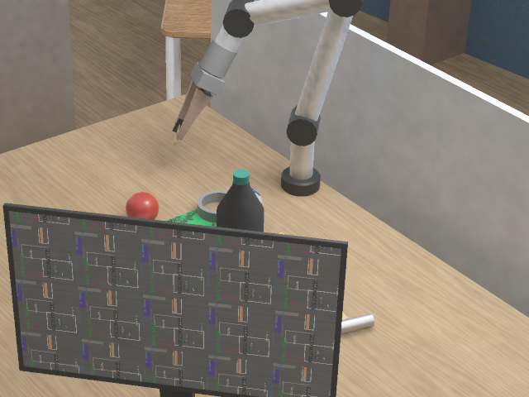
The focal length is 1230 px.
What's the z-distance of the spot at 235,222 from the camera?
[A] 2.2 m [B] 1.3 m
-> [A]
How far is the spot at 254,206 from me, looking through this camera?
[A] 4.5 m [B] 2.3 m
-> [B]
Tell me the distance between the camera and the spot at 493,9.
[A] 2.7 m [B] 16.6 m [C] 5.0 m [D] 9.1 m
-> [C]
